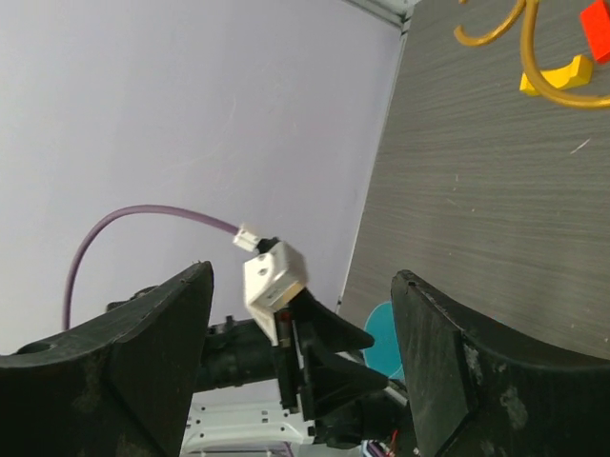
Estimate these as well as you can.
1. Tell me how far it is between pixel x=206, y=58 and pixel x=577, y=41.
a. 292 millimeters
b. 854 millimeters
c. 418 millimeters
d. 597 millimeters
d
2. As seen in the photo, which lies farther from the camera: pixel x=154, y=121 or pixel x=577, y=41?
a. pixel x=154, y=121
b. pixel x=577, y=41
a
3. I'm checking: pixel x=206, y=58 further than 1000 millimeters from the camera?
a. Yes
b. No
b
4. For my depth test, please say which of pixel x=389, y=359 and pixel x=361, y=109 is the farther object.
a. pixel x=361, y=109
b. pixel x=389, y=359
a
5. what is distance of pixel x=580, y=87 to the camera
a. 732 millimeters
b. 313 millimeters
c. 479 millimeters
c
